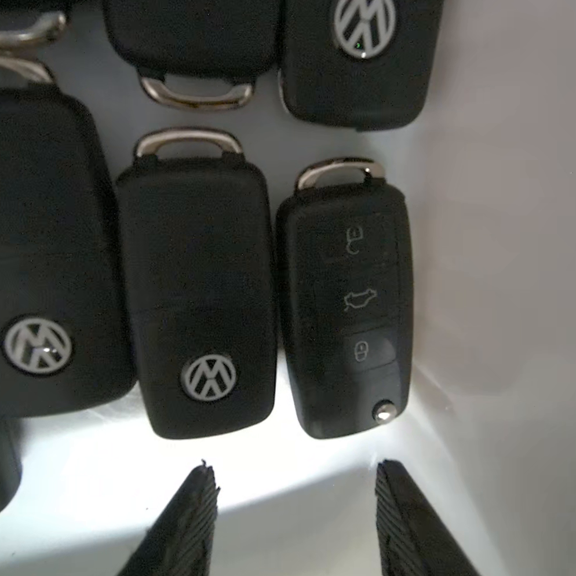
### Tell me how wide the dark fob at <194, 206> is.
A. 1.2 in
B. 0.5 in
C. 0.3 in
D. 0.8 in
A

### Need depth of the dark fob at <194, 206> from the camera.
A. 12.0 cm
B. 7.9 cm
B

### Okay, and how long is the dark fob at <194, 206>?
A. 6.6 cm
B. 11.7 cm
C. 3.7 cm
A

